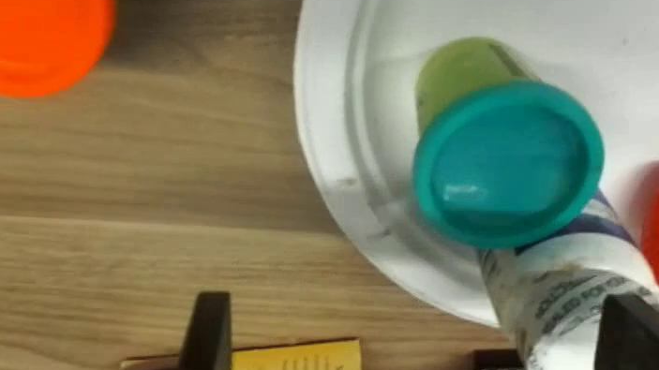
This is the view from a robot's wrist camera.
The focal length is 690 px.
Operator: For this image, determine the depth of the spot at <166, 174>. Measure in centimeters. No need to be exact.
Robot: Around 26 centimeters.
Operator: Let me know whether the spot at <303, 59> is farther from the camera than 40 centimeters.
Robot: No.
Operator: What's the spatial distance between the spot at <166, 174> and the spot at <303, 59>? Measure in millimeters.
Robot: Around 77 millimeters.
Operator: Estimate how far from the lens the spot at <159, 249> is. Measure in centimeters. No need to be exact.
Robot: Around 28 centimeters.
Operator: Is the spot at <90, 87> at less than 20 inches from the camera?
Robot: Yes.
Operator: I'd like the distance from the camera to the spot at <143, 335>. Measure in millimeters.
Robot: Around 302 millimeters.
